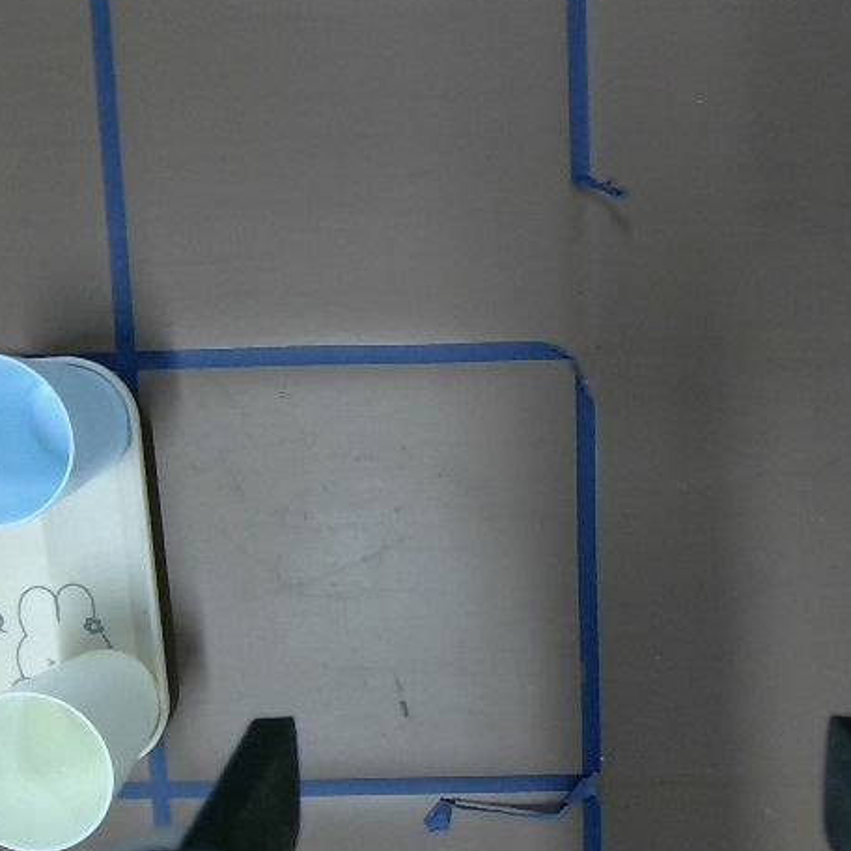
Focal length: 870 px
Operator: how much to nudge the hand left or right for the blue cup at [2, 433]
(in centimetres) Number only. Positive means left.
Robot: +26.7
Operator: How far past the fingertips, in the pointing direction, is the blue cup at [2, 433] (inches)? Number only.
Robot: 10.9
